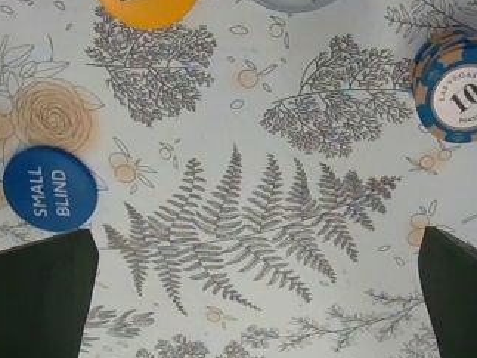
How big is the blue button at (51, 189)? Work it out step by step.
Real span ≈ 4.8 cm
Edge pixels: (5, 174), (95, 204)
Span in pixels = √((95 − 5)² + (204 − 174)²) = 95 px
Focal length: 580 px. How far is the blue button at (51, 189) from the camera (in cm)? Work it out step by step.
Distance = focal length × real span / span in pixels = 580 × 4.8 / 95 = 29.3 cm
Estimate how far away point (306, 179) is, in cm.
29.1
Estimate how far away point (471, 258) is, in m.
0.115
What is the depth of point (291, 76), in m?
0.267
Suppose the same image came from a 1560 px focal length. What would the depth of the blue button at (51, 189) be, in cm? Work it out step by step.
Distance = focal length × real span / span in pixels = 1560 × 4.8 / 95 = 78.8 cm
